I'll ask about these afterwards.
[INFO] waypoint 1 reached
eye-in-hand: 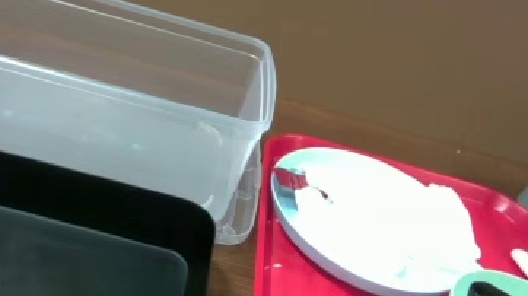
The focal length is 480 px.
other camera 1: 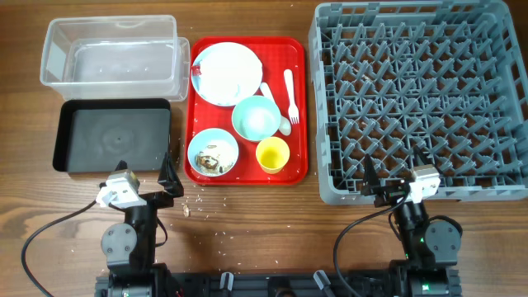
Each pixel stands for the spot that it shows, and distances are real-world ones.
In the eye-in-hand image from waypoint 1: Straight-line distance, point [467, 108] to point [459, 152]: 2.3 inches.
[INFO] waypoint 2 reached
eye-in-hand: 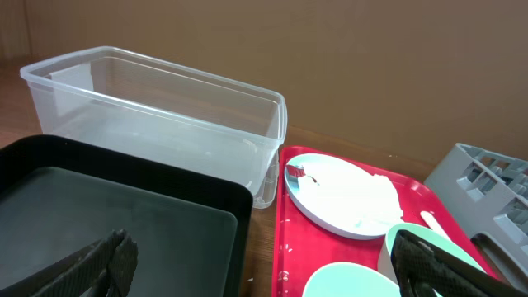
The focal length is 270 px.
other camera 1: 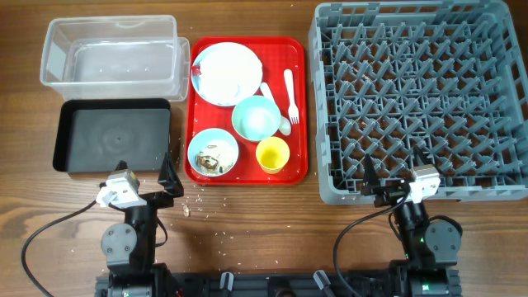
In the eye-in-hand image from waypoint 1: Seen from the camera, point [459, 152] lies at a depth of 25.5 inches.
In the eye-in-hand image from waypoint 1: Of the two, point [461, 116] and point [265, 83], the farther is point [461, 116].
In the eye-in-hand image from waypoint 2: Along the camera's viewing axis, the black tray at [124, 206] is 11.9 inches out.
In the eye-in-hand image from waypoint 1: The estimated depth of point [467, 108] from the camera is 25.4 inches.
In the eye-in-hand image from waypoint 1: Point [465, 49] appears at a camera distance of 23.8 inches.
